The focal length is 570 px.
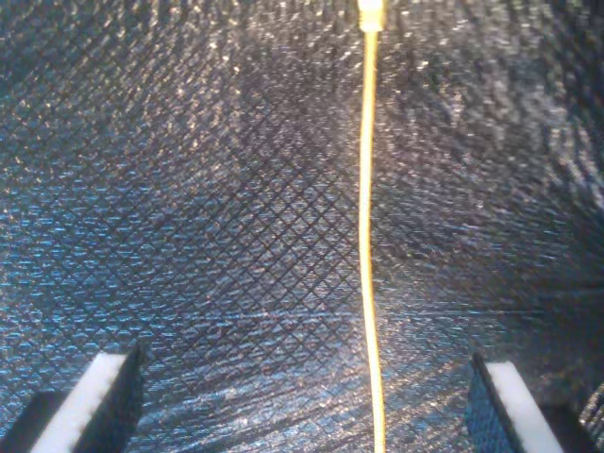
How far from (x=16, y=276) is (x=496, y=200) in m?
0.282

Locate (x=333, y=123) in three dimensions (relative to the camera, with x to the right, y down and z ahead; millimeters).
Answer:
(14, -59, 332)

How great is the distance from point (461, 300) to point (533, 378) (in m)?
0.062

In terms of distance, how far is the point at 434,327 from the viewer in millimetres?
336

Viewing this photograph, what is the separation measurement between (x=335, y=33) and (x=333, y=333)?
0.568 ft

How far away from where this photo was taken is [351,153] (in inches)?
13.13

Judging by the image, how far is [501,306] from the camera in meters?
0.337

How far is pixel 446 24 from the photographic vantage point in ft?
1.079

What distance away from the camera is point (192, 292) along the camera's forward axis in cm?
33.5

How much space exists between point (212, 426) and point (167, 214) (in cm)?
12.5

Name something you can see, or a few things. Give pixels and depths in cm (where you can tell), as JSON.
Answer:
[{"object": "black mat", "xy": [190, 237], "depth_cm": 33.4}, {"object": "cable", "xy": [364, 237]}]

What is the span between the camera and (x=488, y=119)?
0.333m

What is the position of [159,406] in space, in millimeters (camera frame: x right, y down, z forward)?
(-86, 105, 334)

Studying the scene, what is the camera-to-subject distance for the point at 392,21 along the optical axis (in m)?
0.329

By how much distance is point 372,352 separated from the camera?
1.103 feet
